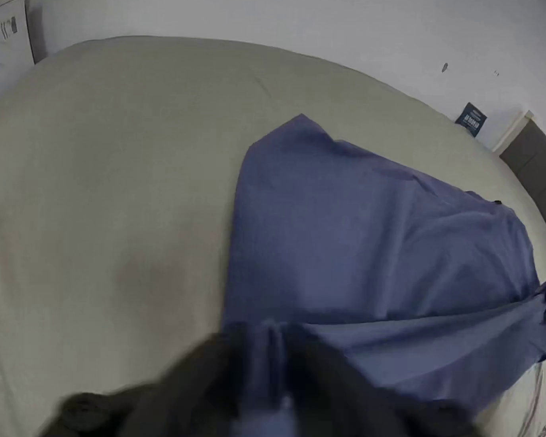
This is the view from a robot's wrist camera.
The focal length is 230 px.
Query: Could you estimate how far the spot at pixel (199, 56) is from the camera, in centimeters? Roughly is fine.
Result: 41
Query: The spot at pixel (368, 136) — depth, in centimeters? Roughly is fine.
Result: 33
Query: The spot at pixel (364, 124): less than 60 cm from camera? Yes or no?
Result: Yes
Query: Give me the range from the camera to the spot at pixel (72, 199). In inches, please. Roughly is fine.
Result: 6
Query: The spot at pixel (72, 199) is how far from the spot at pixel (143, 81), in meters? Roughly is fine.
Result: 0.26
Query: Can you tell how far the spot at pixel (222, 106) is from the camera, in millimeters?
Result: 284
